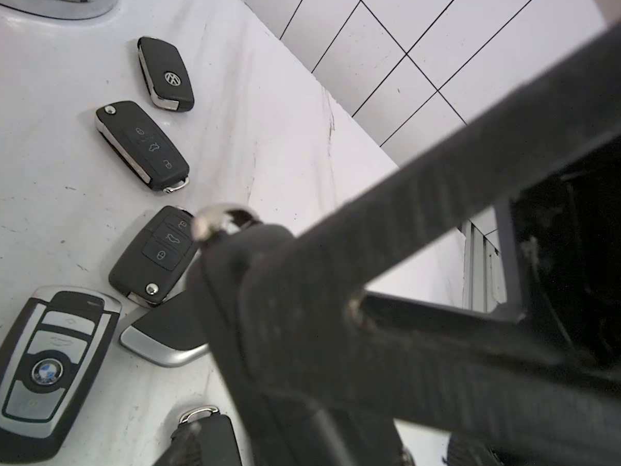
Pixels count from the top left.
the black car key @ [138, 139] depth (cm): 23.4
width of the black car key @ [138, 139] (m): 0.034
